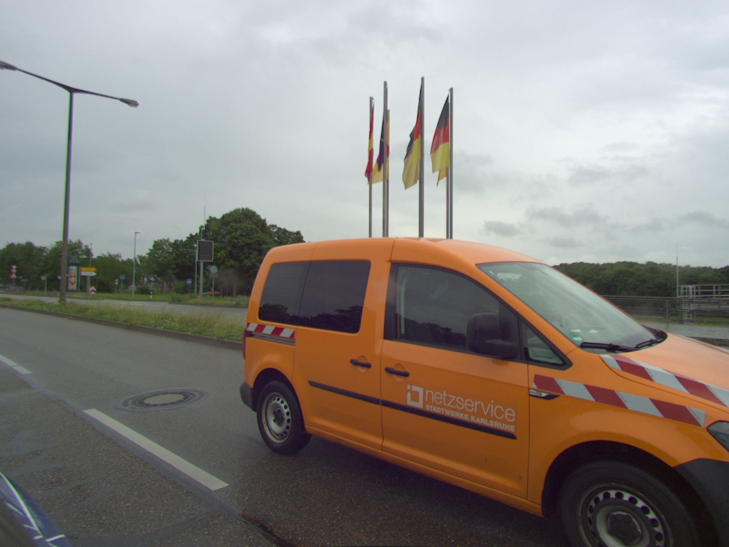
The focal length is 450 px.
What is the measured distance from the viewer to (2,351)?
30.8 ft

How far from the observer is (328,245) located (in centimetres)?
414

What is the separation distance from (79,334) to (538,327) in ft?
40.5

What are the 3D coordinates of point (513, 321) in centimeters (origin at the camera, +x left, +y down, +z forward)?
(-124, 39, 372)

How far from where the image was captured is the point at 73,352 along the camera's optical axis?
29.8 ft

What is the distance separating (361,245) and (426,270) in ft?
2.36

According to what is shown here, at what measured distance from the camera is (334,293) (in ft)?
11.4

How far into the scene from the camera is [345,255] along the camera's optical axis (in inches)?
158

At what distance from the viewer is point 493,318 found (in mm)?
3686

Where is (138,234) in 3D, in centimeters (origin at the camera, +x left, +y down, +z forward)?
(2938, -490, 6048)

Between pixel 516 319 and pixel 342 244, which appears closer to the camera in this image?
pixel 516 319

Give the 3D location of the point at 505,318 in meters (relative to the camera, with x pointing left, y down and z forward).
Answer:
(-1.21, 0.37, 3.82)

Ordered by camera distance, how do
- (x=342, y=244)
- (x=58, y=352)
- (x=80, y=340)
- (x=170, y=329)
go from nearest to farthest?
1. (x=342, y=244)
2. (x=58, y=352)
3. (x=80, y=340)
4. (x=170, y=329)

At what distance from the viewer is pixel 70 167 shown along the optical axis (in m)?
21.1

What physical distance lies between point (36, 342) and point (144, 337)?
2205 mm

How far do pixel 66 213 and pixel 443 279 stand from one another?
71.3 ft

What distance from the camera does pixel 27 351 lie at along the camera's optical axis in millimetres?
9421

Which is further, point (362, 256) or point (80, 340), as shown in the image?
point (80, 340)

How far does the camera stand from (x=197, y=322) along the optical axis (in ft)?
40.8

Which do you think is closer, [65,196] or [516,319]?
[516,319]

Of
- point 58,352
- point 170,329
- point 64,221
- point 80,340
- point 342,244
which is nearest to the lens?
point 342,244

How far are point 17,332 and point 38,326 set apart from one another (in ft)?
3.93

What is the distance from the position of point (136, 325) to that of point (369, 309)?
35.8 ft
